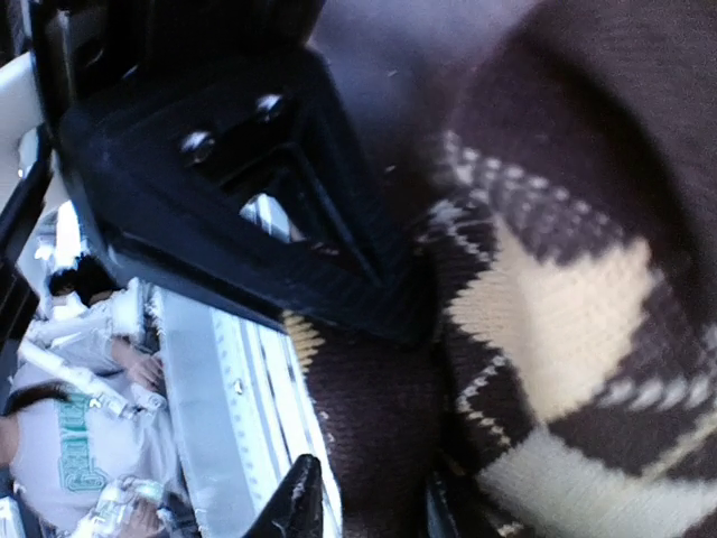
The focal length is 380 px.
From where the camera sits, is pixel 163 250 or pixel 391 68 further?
pixel 391 68

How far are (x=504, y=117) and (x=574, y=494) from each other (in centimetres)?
8.7

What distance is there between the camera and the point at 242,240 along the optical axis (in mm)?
72

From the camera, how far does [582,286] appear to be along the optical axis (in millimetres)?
67

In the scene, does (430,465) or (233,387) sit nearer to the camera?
(430,465)

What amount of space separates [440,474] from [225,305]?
0.066 metres

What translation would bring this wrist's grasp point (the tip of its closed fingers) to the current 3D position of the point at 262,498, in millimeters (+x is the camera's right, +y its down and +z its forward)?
(-67, 95, 117)

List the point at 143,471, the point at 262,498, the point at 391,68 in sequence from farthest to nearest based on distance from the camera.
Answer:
the point at 143,471
the point at 262,498
the point at 391,68

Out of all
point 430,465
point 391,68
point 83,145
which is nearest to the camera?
point 83,145

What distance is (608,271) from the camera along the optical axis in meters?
0.062

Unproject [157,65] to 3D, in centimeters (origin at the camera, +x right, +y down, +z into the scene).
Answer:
(-4.6, -4.5, 6.8)

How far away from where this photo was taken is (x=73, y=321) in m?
0.770

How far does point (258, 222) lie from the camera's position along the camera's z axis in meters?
0.076

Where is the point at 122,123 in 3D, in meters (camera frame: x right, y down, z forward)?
(-0.047, -0.028, 0.060)

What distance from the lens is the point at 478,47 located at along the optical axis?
84mm

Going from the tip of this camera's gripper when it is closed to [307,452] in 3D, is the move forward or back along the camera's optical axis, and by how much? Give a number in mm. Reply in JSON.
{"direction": "forward", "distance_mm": 67}

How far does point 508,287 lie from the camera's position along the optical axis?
0.264 ft

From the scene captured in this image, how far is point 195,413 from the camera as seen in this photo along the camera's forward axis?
373 millimetres

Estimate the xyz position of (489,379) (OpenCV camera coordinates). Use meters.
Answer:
(0.029, 0.026, 0.082)

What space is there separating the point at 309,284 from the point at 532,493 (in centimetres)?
7.1

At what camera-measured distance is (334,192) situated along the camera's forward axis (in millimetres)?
94

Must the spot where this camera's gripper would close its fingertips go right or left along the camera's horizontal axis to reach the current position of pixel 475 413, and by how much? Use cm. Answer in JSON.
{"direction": "right", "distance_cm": 2.5}

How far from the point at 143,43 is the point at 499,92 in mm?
81

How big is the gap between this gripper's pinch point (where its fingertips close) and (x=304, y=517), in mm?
26

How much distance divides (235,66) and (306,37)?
24 millimetres

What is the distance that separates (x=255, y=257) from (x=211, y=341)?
0.237 m

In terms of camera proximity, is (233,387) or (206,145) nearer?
(206,145)
